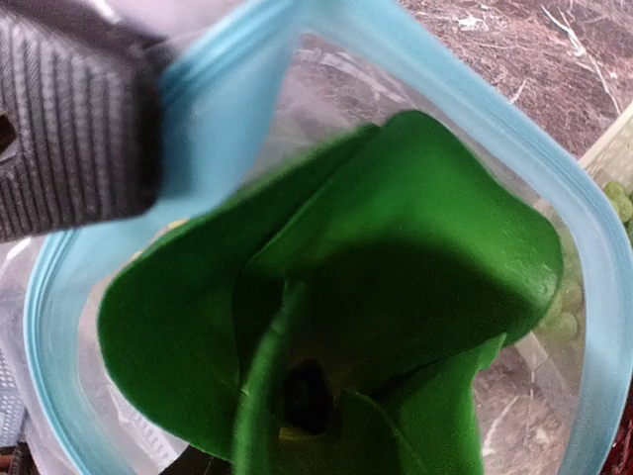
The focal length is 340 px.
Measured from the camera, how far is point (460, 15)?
0.940 feet

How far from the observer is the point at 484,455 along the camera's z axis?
189mm

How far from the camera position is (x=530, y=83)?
0.240 metres

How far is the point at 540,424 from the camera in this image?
178mm

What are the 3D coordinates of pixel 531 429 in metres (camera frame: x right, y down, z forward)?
(0.161, 0.137, 0.179)

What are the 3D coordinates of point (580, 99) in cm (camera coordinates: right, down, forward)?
(24.3, -12.4, 21.6)

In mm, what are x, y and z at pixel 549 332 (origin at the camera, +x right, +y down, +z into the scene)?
(133, 52, 148)

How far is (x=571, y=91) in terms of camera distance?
0.221 m

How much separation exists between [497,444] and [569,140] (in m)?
0.246

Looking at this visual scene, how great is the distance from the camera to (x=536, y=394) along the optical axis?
0.186 meters

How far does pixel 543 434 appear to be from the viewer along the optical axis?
6.86 inches

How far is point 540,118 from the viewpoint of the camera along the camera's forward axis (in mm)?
231

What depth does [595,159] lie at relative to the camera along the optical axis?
0.470 feet
